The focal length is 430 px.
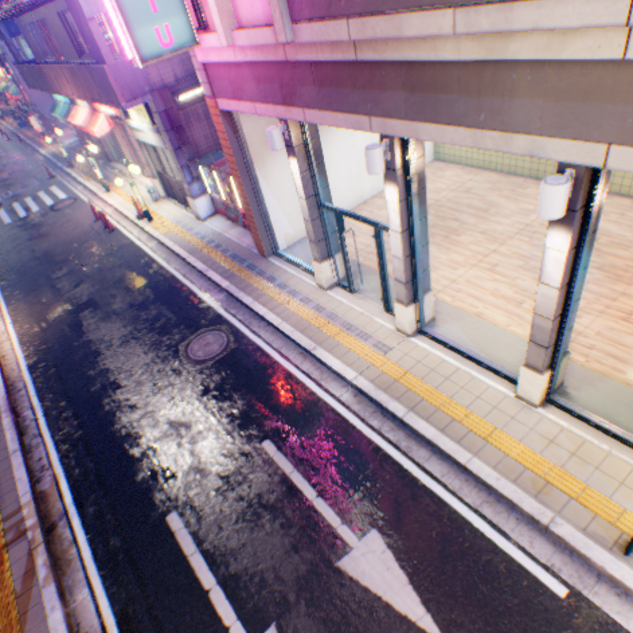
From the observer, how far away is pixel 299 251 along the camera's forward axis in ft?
43.5

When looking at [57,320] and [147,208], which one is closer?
[57,320]

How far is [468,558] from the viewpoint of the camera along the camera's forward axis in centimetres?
604

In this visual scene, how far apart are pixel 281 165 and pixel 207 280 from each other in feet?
13.4

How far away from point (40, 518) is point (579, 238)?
1007cm

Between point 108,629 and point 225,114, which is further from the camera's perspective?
point 225,114

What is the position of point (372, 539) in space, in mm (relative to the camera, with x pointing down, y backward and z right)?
(3482, -6498, 871)

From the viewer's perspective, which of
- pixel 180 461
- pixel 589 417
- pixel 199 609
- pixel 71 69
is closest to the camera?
pixel 199 609

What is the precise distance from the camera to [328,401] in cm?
880

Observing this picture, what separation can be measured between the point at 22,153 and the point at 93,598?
38312 mm

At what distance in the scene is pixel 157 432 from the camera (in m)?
9.09

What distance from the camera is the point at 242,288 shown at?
12.4 meters

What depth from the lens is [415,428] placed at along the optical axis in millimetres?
7647

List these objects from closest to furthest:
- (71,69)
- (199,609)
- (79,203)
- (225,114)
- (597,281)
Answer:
1. (199,609)
2. (597,281)
3. (225,114)
4. (71,69)
5. (79,203)

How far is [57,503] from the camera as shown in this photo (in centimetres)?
817

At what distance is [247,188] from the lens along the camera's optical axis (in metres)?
12.0

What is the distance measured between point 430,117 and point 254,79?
444 cm

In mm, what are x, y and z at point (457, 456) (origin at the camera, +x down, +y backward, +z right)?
(2343, -7073, 2337)

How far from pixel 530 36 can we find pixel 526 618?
6761 millimetres

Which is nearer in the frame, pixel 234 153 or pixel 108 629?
pixel 108 629

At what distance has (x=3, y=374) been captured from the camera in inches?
461

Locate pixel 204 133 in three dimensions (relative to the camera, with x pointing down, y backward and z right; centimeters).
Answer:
(-635, -1542, -393)

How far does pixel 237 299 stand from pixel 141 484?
564 cm
